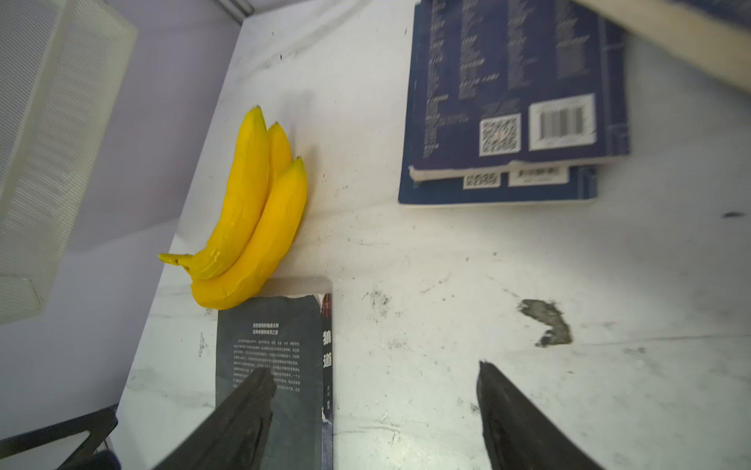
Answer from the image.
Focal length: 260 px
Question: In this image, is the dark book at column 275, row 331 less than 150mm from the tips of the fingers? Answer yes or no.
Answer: no

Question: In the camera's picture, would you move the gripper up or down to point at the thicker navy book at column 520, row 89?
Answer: up

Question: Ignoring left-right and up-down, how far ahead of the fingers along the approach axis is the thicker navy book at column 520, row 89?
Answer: about 134mm

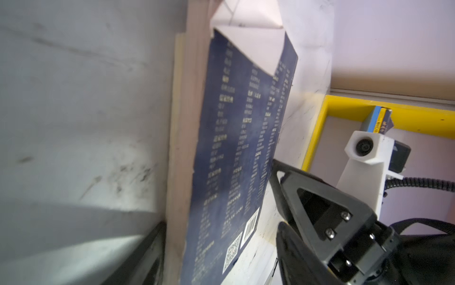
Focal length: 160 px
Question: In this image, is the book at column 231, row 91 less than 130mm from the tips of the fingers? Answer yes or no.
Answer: yes

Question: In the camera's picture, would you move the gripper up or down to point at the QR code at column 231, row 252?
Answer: down

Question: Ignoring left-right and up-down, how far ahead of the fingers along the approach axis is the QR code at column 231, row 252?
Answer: about 26mm

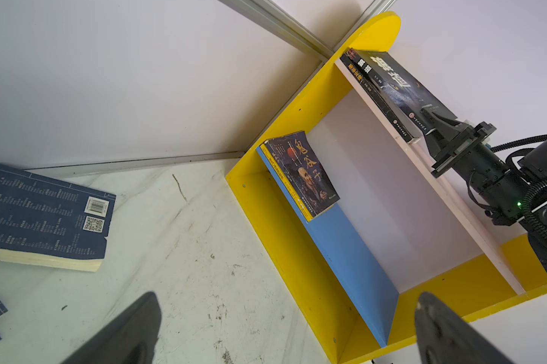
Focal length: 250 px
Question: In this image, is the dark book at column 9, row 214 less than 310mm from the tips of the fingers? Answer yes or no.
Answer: no

